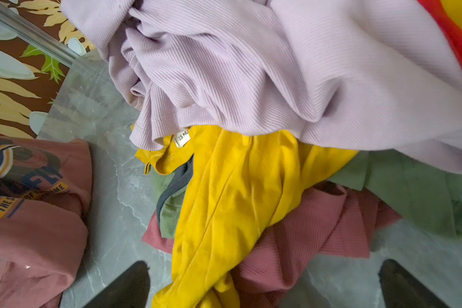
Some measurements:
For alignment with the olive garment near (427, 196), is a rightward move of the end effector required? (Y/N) Y.
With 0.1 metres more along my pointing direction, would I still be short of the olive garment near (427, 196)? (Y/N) N.
